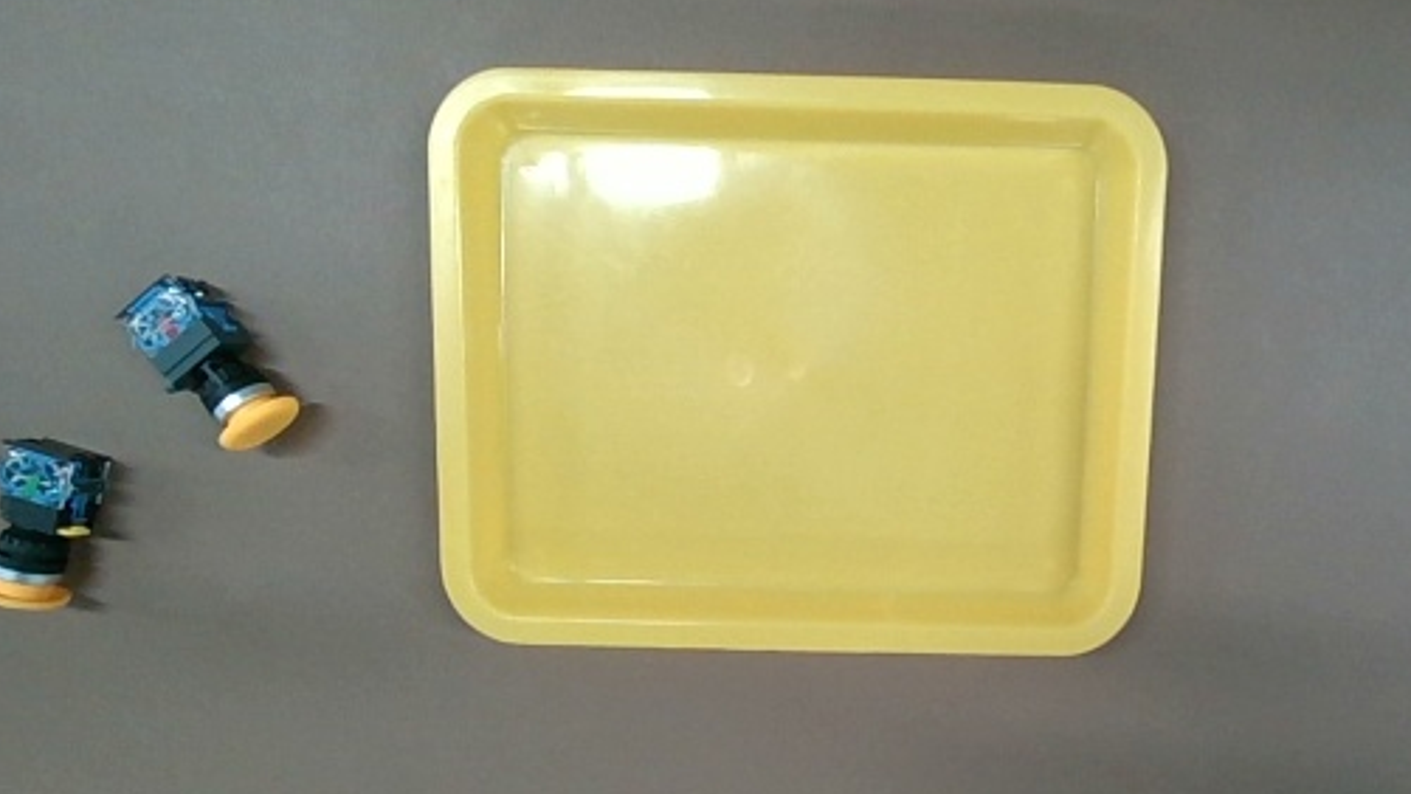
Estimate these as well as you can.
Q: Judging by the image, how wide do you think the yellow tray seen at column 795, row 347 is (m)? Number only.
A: 0.332
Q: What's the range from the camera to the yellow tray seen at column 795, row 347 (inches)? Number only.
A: 20.9
